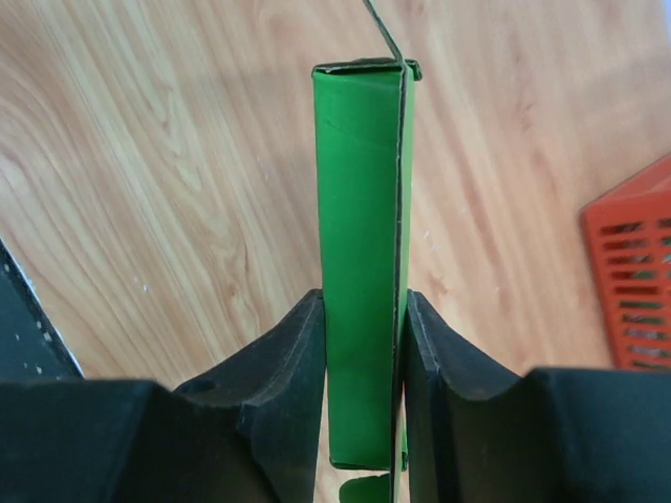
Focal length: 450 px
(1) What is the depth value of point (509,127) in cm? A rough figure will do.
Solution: 35 cm
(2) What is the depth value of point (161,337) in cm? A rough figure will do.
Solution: 22 cm
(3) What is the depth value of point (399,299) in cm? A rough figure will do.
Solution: 12 cm
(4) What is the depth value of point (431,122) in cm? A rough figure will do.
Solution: 31 cm
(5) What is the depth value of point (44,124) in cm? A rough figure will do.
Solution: 19 cm
